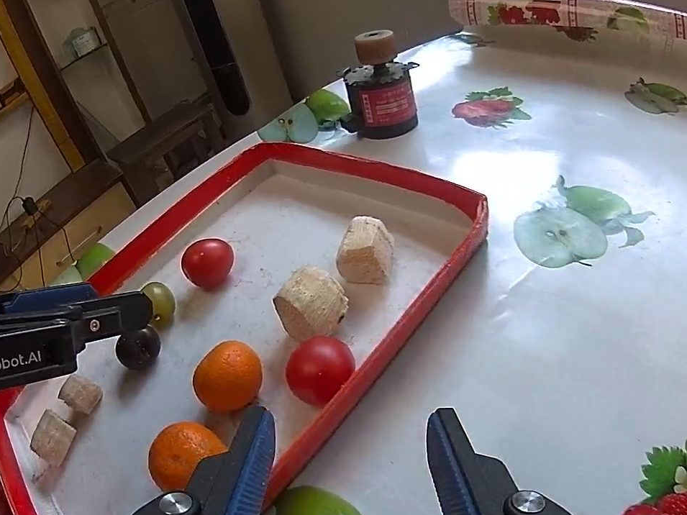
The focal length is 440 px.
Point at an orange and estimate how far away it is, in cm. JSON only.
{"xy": [229, 375], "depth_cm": 19.6}
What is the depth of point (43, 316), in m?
0.134
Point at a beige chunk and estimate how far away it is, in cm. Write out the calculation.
Position in the image: (309, 304)
Edges: (287, 332), (333, 277)
Apparent size = sqrt((333 - 287)^2 + (332 - 277)^2) = 72 px
Physical size: about 3.8 cm
Depth = focal length * physical size / apparent size = 440 * 3.8 / 72 = 23.2 cm
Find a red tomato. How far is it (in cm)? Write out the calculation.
Position in the image: (321, 362)
Edges: (294, 394), (341, 342)
Apparent size = sqrt((341 - 294)^2 + (394 - 342)^2) = 70 px
Physical size: about 3.2 cm
Depth = focal length * physical size / apparent size = 440 * 3.2 / 70 = 20.1 cm
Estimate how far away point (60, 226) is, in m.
1.421
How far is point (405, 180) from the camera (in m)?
0.272
